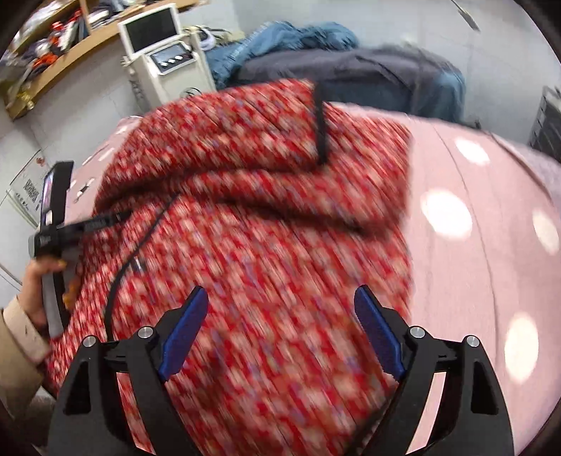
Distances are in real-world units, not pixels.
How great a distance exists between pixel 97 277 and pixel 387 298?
27.4 centimetres

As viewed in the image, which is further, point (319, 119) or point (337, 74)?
point (337, 74)

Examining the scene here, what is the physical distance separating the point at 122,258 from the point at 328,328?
7.98 inches

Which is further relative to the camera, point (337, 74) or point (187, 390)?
point (337, 74)

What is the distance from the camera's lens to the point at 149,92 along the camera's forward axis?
31.35 inches

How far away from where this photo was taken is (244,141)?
0.201 meters

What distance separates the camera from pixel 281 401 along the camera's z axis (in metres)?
0.103

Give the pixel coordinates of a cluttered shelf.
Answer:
[50, 44]

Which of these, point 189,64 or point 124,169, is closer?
point 124,169

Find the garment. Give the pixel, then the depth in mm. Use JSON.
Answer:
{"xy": [267, 219], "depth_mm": 202}

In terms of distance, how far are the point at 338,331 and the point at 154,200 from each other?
9.60 inches

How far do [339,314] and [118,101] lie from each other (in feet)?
5.326

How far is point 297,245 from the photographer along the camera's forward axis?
17.9 centimetres

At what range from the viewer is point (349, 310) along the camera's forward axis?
13.7cm

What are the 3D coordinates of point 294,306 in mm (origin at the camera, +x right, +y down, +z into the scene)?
(10, 55, 146)

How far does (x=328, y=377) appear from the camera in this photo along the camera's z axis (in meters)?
0.109

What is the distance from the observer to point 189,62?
768mm

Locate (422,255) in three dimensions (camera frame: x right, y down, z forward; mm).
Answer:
(137, 26, 179)

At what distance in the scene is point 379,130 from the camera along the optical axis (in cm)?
19.4
